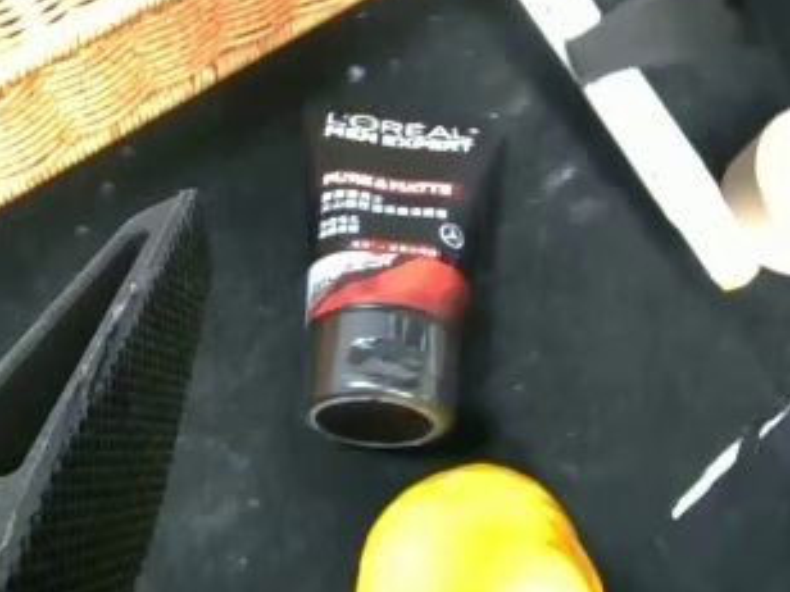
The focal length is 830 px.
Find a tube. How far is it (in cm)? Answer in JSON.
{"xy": [403, 170], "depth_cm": 29.4}
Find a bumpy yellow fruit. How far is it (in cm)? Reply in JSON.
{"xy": [478, 585], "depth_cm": 20.6}
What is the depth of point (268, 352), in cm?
28.6
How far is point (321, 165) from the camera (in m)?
0.293
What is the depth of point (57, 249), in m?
0.289
